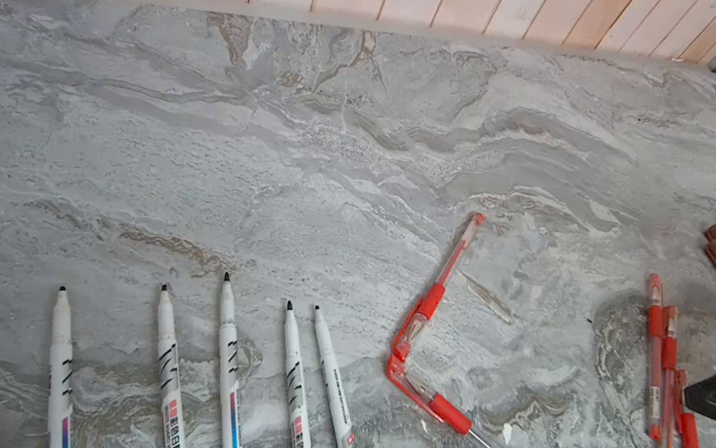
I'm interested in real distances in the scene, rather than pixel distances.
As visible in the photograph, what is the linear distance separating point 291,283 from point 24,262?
0.152 metres

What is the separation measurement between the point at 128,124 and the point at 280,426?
0.220 m

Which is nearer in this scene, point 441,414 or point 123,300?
point 123,300

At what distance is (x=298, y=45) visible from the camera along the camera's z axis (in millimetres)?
445

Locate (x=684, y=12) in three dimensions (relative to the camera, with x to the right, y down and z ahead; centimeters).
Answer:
(46.6, -27.9, 67.9)

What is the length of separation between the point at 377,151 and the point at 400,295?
0.411ft

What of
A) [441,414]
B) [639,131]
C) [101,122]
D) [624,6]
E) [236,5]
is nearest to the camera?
[441,414]

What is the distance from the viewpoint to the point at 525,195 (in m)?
0.446

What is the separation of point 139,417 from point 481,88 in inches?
16.50

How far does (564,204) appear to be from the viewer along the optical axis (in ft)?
1.504

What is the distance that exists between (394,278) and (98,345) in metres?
0.190

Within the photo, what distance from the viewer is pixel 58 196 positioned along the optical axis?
303 millimetres

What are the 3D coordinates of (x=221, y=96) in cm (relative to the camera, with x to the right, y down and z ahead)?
(-10.6, -9.2, 38.6)

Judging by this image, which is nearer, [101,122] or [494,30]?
[101,122]

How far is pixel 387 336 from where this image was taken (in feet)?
1.070

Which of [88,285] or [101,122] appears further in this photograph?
[101,122]

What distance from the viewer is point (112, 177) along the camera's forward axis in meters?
0.320

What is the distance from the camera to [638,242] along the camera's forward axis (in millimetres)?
466

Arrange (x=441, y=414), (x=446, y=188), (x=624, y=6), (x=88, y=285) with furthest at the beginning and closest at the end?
(x=624, y=6) → (x=446, y=188) → (x=441, y=414) → (x=88, y=285)

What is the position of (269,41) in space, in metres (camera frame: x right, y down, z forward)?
(-0.077, -0.150, 0.436)

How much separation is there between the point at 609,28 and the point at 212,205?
1.989 ft

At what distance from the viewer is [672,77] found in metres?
0.679

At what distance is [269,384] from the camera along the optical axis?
0.933 ft
